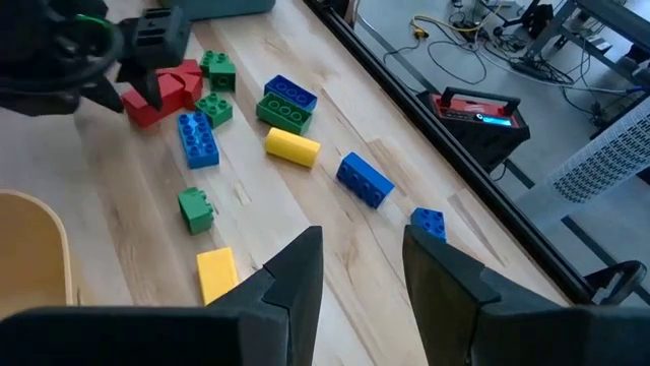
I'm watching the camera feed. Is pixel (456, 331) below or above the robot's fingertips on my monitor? below
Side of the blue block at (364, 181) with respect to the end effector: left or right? right
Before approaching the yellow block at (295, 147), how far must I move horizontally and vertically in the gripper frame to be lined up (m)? 0.05 meters left / 0.04 meters down
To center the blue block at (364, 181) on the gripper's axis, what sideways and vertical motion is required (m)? 0.03 meters right / 0.07 meters down
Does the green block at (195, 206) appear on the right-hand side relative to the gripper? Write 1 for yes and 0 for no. 0
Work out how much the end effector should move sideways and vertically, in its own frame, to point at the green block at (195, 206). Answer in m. 0.13 meters left / 0.07 meters down
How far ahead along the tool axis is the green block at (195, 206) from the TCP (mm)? 181 millimeters
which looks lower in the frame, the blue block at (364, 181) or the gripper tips the gripper tips
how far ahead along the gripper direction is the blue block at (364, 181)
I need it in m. 0.25 meters
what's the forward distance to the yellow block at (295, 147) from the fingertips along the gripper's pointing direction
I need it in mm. 274 millimeters
